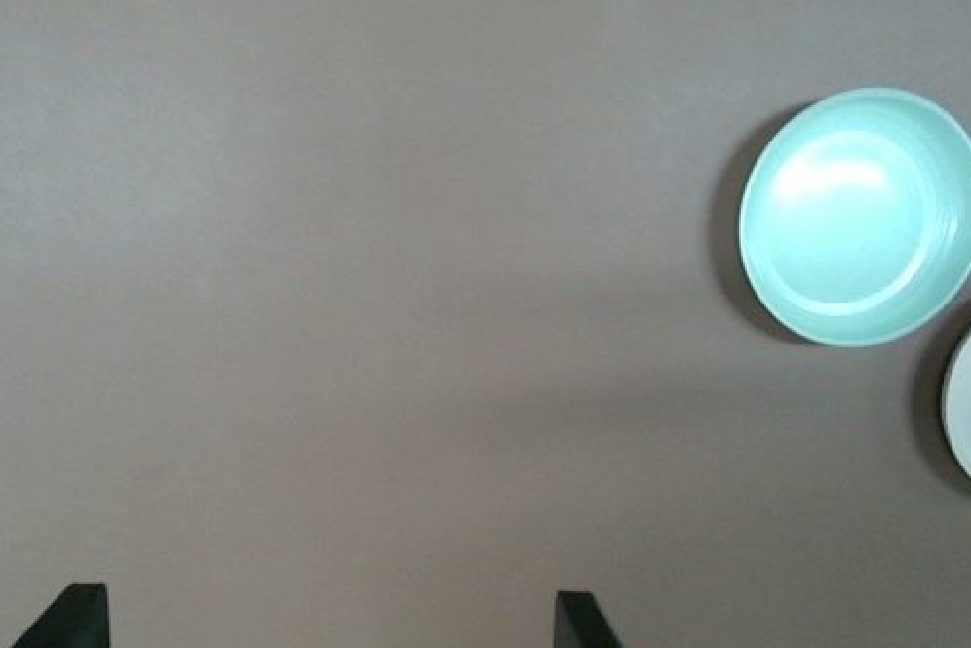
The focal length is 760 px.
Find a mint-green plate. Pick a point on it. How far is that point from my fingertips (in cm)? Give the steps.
Where the fingertips would meet: at (333, 628), depth ≈ 16.4 cm
Mint-green plate: at (866, 198), depth ≈ 60.7 cm
Ahead = object depth − fingertip depth = 60.7 − 16.4 = 44.3 cm
Right of the fingertips ≈ 40.4 cm
Down from the fingertips ≈ -17.9 cm
Straight-line distance = √(ahead² + right² + down²) = √(44.3² + 40.4² + (-17.9)²) = 62.6 cm
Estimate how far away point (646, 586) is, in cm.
66.1
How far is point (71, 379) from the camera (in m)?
0.62
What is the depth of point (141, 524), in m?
0.64
